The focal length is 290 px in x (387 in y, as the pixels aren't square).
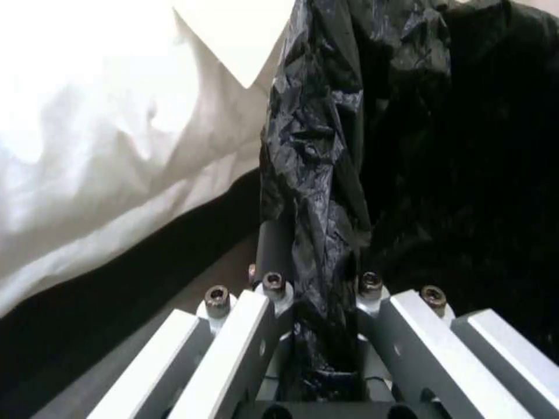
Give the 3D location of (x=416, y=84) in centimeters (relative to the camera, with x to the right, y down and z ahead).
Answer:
(7.0, -5.1, 14.9)

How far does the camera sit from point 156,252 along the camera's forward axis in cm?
40.8

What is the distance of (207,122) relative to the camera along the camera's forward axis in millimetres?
374

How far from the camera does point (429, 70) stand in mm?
145

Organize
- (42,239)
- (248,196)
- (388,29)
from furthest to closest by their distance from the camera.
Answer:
(248,196) → (42,239) → (388,29)

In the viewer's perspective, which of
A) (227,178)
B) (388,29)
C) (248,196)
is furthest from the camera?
(248,196)

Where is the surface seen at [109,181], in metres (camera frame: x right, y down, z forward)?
(-0.178, -0.025, 0.292)

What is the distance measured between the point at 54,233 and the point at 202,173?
0.181 metres

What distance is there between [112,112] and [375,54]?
0.262m

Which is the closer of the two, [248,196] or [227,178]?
[227,178]

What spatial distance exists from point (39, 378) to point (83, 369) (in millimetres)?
47

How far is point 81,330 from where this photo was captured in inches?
13.59

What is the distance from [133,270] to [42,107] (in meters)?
0.190

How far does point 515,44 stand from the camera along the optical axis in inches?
6.10

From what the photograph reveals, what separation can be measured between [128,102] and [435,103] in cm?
28.7

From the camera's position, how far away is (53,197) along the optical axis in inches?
9.97

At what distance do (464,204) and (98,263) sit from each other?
1.151 ft

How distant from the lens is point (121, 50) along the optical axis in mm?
295

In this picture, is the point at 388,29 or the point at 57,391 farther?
the point at 57,391

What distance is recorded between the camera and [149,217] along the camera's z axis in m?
0.349

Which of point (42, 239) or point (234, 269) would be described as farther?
point (234, 269)

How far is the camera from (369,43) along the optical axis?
13.8 cm

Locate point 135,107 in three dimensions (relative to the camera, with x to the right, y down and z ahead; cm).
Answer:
(-15.7, -8.5, 30.4)
